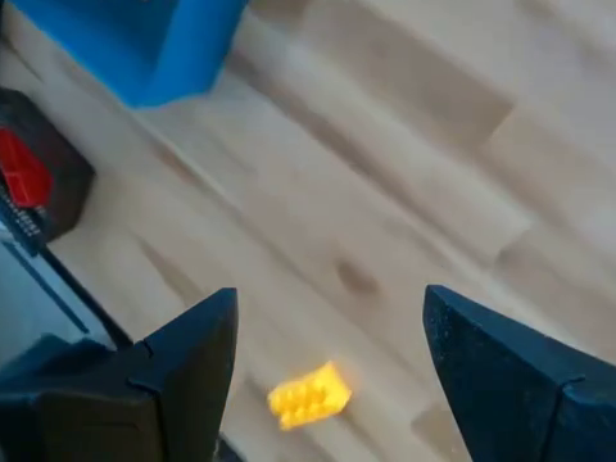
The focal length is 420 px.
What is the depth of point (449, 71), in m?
0.240
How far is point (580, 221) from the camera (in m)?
0.230
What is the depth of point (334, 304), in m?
0.323
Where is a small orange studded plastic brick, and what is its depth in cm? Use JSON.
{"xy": [311, 398], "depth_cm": 33.4}
